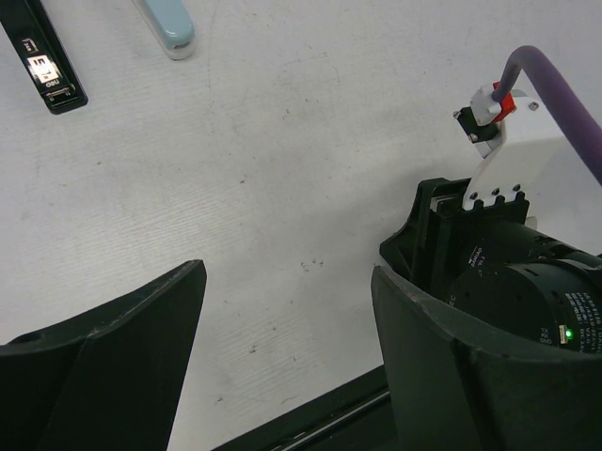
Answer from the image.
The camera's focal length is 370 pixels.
Depth check: is the point at column 289, row 346 in front of the point at column 402, row 328 from the camera's point of view?
=> no
Next, the distance between the point at column 402, row 328 and the point at column 367, row 396.
=> 28.3 centimeters
Which is closer to where the photo was taken from, the point at column 70, row 388 or the point at column 367, row 396?
=> the point at column 70, row 388
Say which is more distant from the camera: the point at column 496, row 219 or the point at column 151, row 299.
=> the point at column 496, row 219
What depth does the camera see the point at column 283, row 365 at?
=> 33.7 centimeters
